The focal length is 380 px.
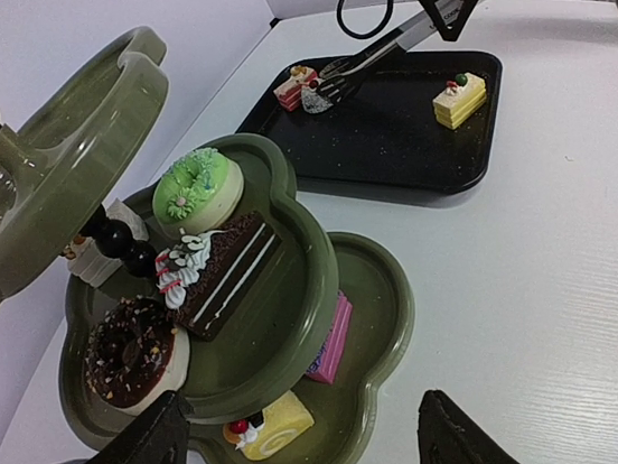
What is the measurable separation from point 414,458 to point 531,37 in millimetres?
543

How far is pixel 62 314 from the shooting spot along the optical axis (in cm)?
50.7

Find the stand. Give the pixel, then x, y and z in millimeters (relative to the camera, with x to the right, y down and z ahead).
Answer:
(296,256), at (-7, 13, 207)

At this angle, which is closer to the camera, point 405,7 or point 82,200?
point 82,200

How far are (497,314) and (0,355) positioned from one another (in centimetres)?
63.3

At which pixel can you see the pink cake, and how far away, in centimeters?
(293, 87), 52.2 centimeters

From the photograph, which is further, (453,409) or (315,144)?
(315,144)

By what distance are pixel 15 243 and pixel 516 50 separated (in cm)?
56.8

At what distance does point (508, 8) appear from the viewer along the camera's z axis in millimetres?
498

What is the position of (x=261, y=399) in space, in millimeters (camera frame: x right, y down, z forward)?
(-21, 76, 162)

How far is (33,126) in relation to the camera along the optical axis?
0.210m

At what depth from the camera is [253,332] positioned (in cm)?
19.3

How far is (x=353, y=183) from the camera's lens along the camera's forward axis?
385 mm

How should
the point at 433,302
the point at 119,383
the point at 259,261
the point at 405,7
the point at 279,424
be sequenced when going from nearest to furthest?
1. the point at 119,383
2. the point at 259,261
3. the point at 279,424
4. the point at 433,302
5. the point at 405,7

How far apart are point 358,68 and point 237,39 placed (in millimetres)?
427

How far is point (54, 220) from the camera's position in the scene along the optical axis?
0.312ft

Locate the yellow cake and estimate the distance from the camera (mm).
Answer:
(458, 101), 377 mm

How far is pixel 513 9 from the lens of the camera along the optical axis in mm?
492

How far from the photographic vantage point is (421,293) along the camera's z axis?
31.3cm

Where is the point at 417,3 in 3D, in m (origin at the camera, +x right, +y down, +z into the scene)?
(0.202, -0.421, 0.603)
